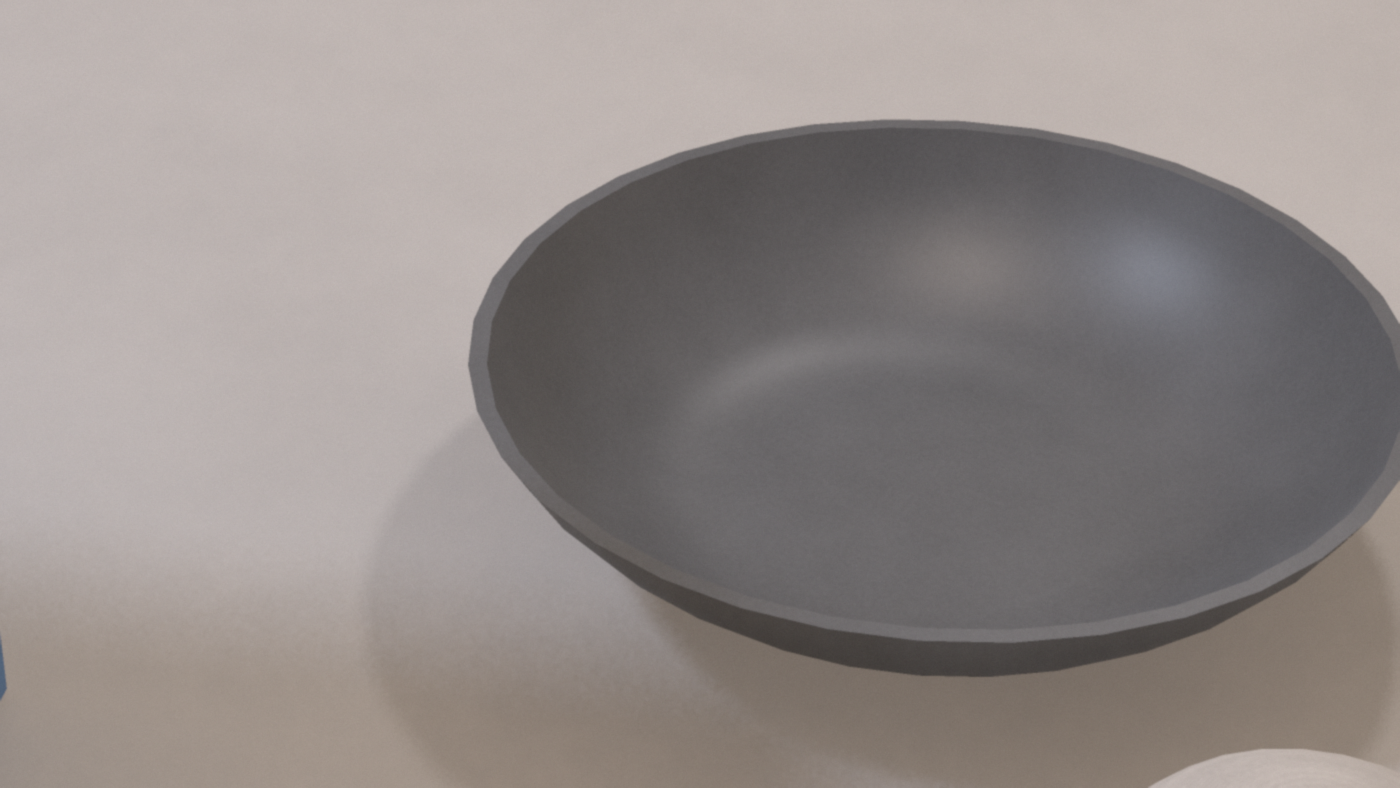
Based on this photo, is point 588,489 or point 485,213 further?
point 485,213

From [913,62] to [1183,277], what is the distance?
0.391 ft

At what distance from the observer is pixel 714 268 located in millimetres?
617

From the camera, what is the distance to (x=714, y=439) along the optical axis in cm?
59.5

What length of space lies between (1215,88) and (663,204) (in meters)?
0.146

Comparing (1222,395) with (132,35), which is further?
(132,35)

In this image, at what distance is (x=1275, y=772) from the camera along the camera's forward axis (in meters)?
0.430

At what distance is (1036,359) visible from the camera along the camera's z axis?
0.615 m

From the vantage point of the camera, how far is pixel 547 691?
0.545 meters

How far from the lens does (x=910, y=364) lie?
0.616m

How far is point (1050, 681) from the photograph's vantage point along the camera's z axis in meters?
0.549

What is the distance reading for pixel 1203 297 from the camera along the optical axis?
60.9 centimetres

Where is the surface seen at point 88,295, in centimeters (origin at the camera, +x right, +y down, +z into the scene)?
(-11.0, -1.8, 63.7)

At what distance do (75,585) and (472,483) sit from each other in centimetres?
6.8

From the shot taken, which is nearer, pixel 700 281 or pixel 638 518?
pixel 638 518

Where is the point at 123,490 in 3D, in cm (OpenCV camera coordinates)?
(-9.5, 1.6, 58.8)

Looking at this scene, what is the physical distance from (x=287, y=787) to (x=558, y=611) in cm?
5.8

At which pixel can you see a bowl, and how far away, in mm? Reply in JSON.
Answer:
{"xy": [941, 392], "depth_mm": 608}
